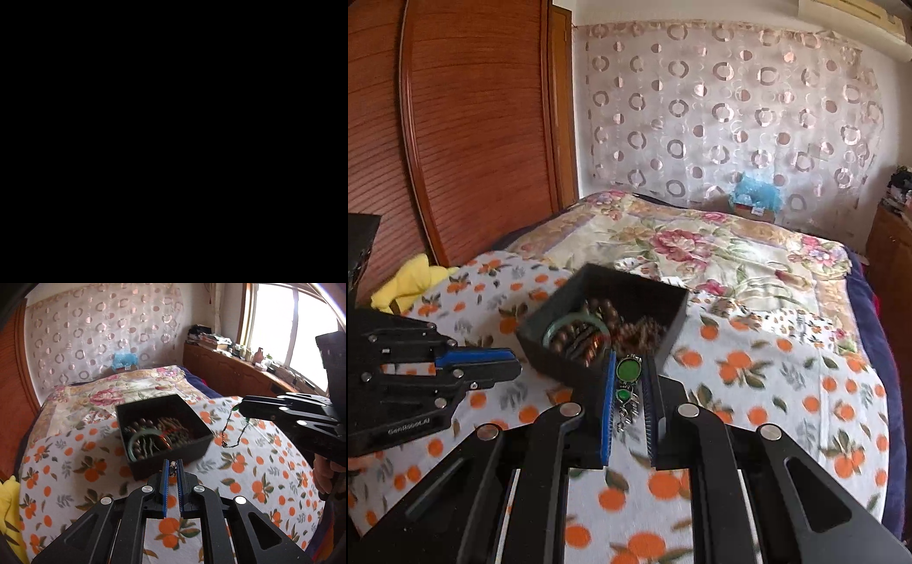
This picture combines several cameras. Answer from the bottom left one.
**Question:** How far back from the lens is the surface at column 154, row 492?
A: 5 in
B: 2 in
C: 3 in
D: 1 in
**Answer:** C

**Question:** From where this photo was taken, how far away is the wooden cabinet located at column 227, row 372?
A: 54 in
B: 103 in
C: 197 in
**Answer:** A

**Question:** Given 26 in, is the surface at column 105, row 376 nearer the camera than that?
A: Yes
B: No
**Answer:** B

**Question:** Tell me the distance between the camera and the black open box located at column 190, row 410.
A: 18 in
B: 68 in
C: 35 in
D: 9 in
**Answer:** D

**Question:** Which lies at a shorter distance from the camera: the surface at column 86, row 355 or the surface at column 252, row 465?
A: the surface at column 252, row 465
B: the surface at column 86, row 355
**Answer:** A

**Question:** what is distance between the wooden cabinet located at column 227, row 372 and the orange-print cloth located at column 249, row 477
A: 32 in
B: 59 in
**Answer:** B

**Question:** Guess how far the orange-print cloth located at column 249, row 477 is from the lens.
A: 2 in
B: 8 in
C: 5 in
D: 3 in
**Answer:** B

